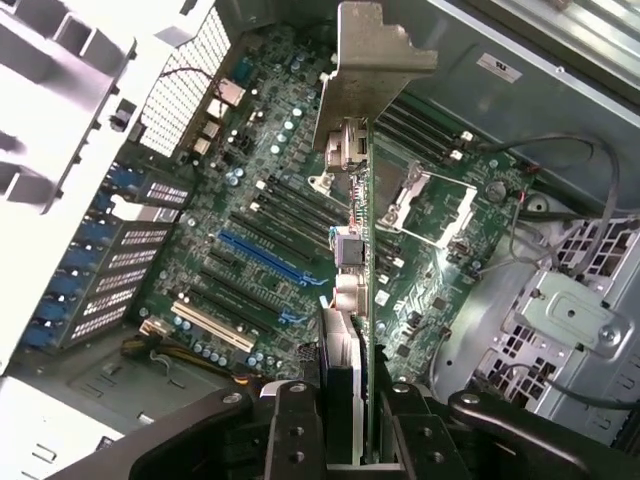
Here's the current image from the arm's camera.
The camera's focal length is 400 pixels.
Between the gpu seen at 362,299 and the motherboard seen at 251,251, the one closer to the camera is the gpu.
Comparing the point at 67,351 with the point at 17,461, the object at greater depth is the point at 67,351.
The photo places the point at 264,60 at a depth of 14.9 inches.
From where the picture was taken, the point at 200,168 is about 14.9 inches away.
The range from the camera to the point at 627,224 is 13.2 inches.
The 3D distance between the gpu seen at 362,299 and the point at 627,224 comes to 12.7 inches.
